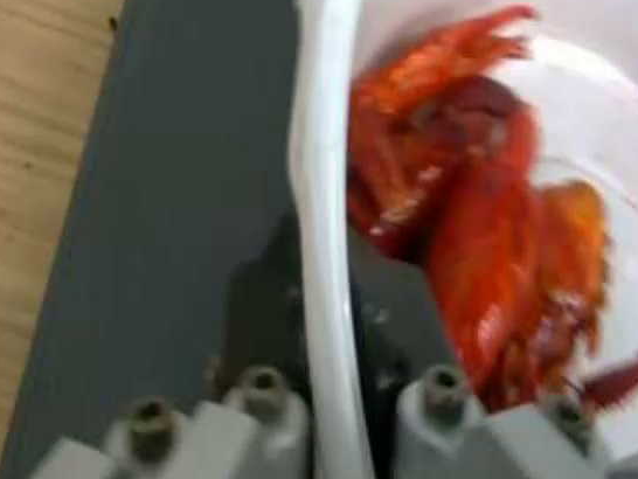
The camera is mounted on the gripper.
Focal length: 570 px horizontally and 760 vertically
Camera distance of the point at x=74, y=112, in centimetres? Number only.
16.4
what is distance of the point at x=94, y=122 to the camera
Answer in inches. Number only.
6.4
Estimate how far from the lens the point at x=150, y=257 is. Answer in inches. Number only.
6.2
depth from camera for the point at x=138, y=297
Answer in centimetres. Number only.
15.4
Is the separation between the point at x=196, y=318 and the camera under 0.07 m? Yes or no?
no
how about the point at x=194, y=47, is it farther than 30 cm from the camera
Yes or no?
no
